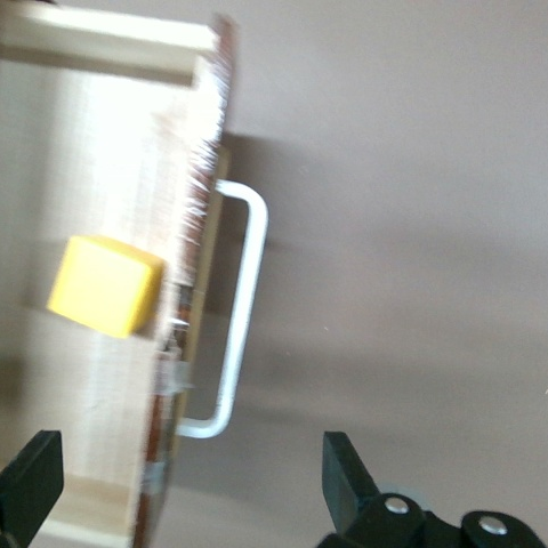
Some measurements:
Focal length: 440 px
Measured against the claw, the block at 107,280 lies left.
The approach-axis offset between the TCP and the white U-shaped handle at 211,427 is 12.3 cm.
The approach-axis offset between the TCP and the block at 107,280 is 10.7 cm.
The sideways correction needed to align the end effector with the white U-shaped handle at 211,427 is 0.4 cm to the right.
